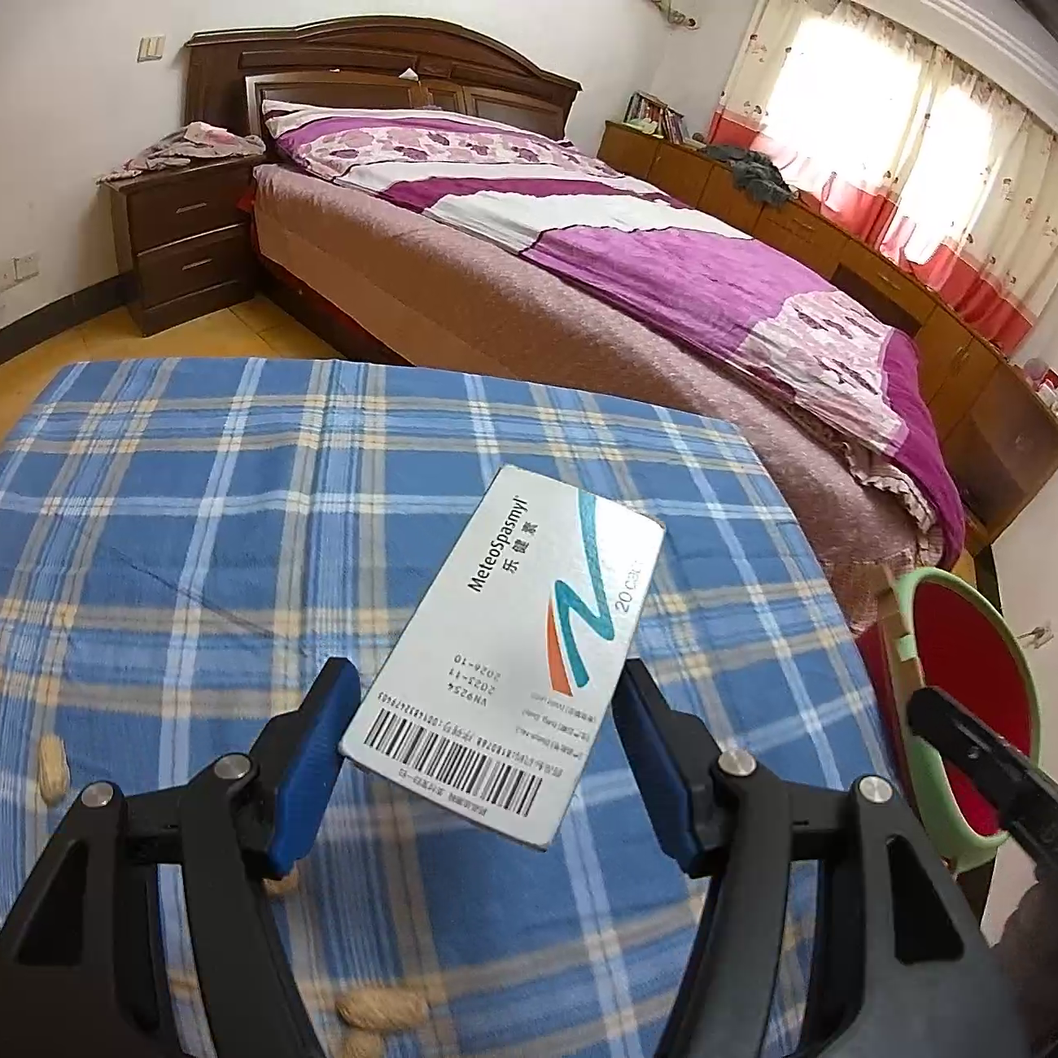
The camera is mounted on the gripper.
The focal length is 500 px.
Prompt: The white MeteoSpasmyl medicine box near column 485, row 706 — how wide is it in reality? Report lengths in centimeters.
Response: 4.8 cm

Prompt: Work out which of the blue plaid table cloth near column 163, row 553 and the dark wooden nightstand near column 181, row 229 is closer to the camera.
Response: the blue plaid table cloth

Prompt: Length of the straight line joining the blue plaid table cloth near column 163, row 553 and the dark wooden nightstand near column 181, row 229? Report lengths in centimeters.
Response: 144.5 cm

